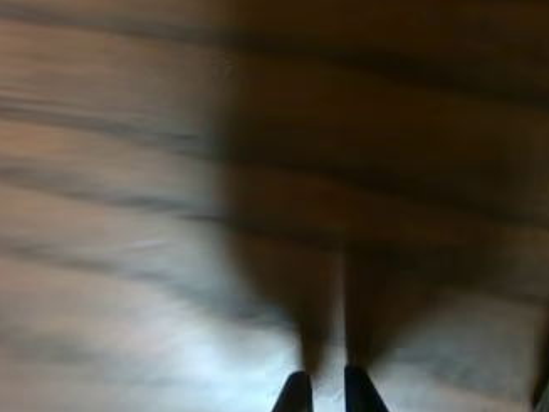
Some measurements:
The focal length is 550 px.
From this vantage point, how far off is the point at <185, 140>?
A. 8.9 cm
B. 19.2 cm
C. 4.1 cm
A

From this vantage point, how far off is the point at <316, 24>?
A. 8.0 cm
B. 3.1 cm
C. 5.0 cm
A

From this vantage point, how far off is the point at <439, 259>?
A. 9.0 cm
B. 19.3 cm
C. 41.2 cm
A

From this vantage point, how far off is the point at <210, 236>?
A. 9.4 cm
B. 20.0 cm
A

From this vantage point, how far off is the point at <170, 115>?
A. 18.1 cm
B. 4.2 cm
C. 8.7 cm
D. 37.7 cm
C

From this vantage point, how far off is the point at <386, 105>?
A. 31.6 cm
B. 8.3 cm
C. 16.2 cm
B

